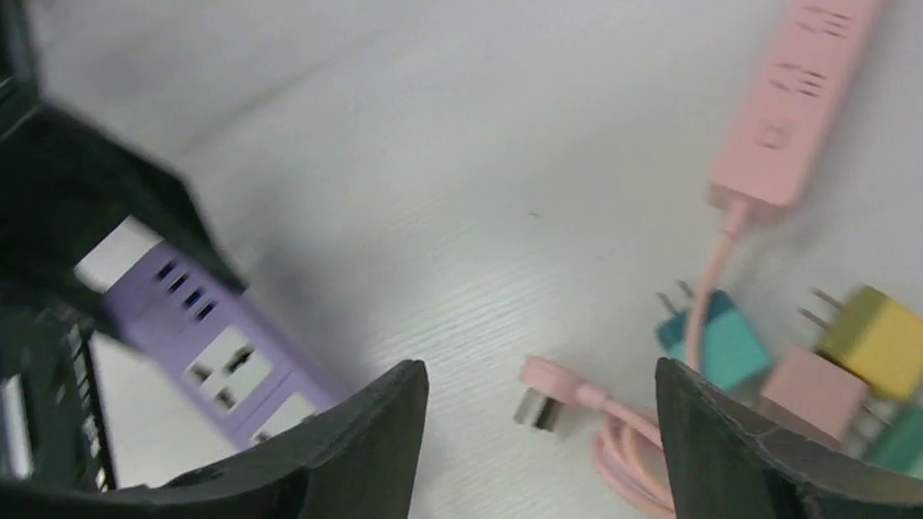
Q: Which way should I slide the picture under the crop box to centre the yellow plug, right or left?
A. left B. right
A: A
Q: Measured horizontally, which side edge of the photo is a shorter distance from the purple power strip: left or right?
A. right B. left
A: B
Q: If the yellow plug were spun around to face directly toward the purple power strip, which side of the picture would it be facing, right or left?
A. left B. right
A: A
